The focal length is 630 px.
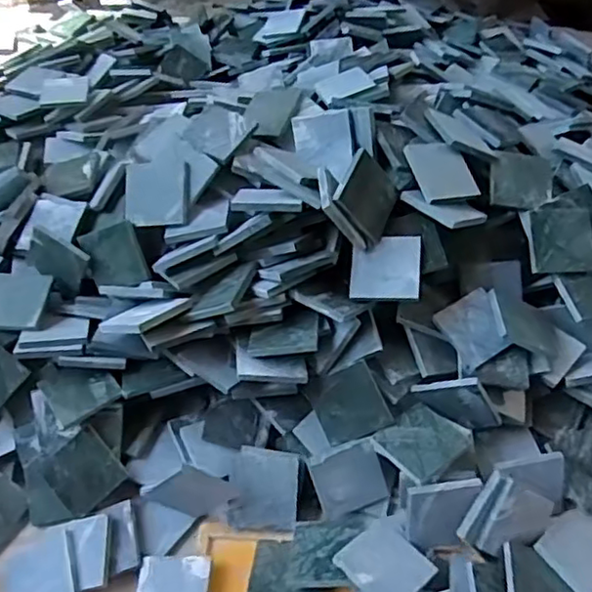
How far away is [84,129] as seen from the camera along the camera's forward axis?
667 millimetres

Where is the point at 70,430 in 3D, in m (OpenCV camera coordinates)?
(-0.170, 0.101, 0.474)

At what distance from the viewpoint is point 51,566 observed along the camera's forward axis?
0.433 m

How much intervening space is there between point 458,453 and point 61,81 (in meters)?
0.558

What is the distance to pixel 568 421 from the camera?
0.486 meters

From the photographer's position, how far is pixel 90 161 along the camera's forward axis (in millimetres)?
568

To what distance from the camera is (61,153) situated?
2.081ft

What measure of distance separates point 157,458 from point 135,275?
14.1 centimetres

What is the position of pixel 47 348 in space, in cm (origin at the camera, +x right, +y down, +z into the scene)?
(-18.8, 4.0, 47.7)

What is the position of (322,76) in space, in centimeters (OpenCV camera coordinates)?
(2.7, -21.8, 62.7)

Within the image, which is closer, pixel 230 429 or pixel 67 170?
pixel 230 429

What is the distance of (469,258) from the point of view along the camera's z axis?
1.606 ft

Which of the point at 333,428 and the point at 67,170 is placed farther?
the point at 67,170

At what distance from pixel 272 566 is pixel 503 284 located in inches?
10.55

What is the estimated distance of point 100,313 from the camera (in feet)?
1.633

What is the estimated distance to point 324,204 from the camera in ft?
1.418

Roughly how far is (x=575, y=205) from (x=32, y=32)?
73.2 cm

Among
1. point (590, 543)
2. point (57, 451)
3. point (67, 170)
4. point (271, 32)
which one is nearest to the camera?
point (590, 543)

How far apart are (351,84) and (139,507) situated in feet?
1.368

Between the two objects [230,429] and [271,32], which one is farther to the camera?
[271,32]

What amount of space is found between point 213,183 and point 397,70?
0.265 meters

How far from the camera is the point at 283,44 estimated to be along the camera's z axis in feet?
2.621

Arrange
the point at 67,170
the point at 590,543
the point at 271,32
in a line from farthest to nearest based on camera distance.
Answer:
the point at 271,32 → the point at 67,170 → the point at 590,543
